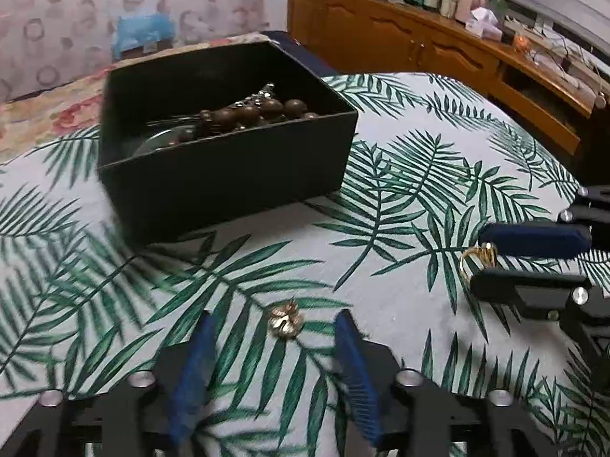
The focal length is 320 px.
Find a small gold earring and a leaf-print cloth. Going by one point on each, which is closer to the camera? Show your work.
Small gold earring: at (285, 324), depth ≈ 13.6 cm
Leaf-print cloth: at (380, 207), depth ≈ 18.6 cm
Comparison: 13.6 < 18.6
Closer: small gold earring
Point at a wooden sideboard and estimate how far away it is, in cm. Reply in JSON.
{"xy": [432, 40], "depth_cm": 103.6}
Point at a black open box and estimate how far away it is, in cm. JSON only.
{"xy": [224, 144], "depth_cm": 13.2}
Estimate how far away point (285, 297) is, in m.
0.147
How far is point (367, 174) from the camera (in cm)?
20.5
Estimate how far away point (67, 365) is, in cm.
11.8
